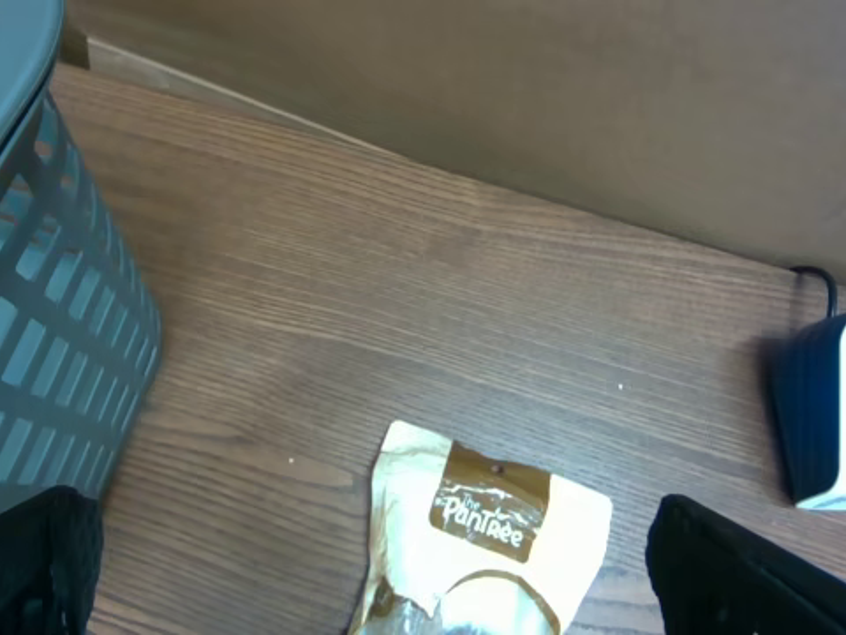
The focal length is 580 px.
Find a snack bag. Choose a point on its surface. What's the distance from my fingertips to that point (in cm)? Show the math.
Where the fingertips would meet: at (362, 521), depth ≈ 9.5 cm
Snack bag: at (490, 530), depth ≈ 35.6 cm
Forward = object depth − fingertip depth = 35.6 − 9.5 = 26.1 cm
Right of the fingertips ≈ 7.7 cm
Down from the fingertips ≈ 9.8 cm
Straight-line distance = √(forward² + right² + down²) = √(26.1² + 7.7² + 9.8²) = 28.9 cm
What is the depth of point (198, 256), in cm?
44.4
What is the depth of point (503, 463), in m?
0.385
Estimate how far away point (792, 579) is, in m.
0.066
